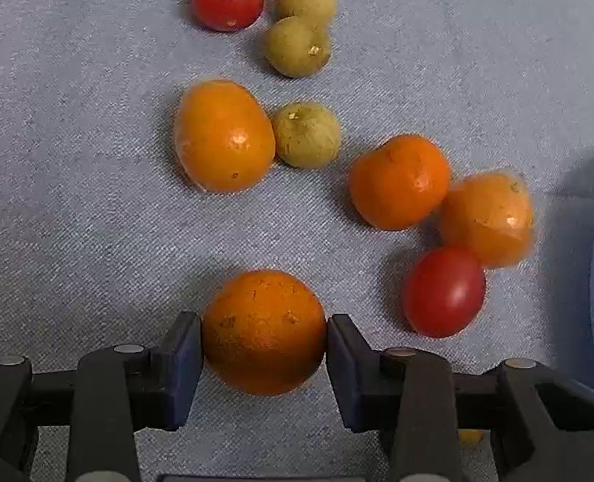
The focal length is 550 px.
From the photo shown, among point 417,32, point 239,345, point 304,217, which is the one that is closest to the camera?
point 239,345

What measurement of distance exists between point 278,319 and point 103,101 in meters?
0.122

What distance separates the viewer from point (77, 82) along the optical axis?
0.203 m

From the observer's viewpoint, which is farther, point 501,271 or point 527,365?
point 501,271

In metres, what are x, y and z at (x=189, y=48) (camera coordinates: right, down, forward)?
(-0.046, -0.083, 0.223)

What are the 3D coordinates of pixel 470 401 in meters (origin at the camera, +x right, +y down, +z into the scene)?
(0.032, 0.030, 0.096)

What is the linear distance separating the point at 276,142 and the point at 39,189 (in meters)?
0.092

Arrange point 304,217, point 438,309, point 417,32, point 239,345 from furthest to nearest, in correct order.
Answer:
point 417,32
point 304,217
point 438,309
point 239,345

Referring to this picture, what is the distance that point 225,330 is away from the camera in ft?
0.470

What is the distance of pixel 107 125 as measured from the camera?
20.1cm

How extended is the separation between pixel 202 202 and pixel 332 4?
110 mm

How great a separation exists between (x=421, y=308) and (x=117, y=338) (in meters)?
0.106

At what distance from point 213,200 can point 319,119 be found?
0.164 feet

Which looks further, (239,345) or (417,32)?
(417,32)

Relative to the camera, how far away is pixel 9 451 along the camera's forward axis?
0.071m

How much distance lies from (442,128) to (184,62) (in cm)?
12.0

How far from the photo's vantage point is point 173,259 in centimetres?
19.1

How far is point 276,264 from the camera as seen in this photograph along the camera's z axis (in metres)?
0.201

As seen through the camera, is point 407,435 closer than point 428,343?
Yes

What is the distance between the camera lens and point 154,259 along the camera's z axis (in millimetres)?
189

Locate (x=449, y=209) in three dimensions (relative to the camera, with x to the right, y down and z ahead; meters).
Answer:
(0.058, -0.011, 0.204)

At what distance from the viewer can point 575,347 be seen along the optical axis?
8.76 inches

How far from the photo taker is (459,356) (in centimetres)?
20.8
